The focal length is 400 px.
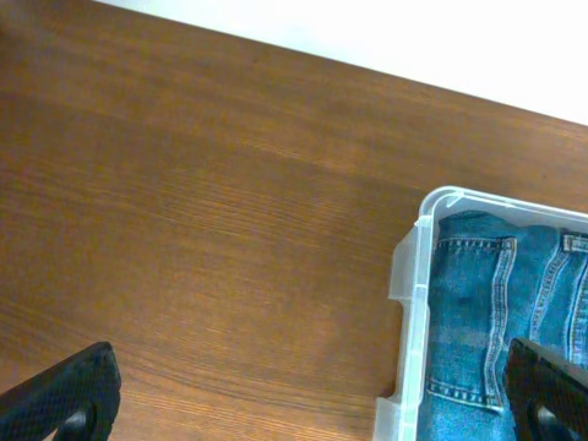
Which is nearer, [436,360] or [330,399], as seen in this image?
[436,360]

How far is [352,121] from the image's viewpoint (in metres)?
0.50

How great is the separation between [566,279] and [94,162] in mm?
496

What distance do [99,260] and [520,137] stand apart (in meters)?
0.53

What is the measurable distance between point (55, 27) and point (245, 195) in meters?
0.32

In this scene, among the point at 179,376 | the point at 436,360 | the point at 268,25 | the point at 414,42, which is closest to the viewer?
the point at 436,360

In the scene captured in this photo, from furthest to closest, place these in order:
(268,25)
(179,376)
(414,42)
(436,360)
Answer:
(268,25)
(414,42)
(179,376)
(436,360)

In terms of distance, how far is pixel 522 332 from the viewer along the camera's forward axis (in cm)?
32.9

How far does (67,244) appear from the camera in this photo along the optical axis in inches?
17.19

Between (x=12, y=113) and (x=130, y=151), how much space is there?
0.469 ft

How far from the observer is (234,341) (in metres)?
0.42

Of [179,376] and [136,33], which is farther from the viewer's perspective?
[136,33]

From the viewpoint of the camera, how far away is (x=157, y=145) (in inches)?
18.61

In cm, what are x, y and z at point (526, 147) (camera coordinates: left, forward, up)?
(-30.3, 50.2, 9.5)

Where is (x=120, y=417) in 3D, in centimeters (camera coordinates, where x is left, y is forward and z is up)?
(17.0, 39.6, -19.3)

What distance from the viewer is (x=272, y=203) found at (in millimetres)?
462

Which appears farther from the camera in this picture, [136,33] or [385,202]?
[136,33]

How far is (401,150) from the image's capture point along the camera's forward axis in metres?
0.49

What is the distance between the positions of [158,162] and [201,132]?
61 mm

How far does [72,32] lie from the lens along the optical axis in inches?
19.87

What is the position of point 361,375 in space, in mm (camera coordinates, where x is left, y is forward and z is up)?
(-72, 418, -165)

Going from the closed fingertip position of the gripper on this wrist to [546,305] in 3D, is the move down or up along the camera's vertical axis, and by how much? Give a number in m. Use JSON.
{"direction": "down", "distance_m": 0.041}

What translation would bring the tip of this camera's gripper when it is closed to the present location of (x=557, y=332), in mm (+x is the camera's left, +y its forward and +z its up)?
(-231, 244, -66)

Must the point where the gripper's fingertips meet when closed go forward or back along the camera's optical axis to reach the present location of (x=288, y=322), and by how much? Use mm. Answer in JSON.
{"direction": "forward", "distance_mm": 333}

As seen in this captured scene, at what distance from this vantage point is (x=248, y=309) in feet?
1.41

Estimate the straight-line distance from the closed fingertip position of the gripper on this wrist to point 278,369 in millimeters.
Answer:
343

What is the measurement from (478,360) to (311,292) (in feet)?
0.60
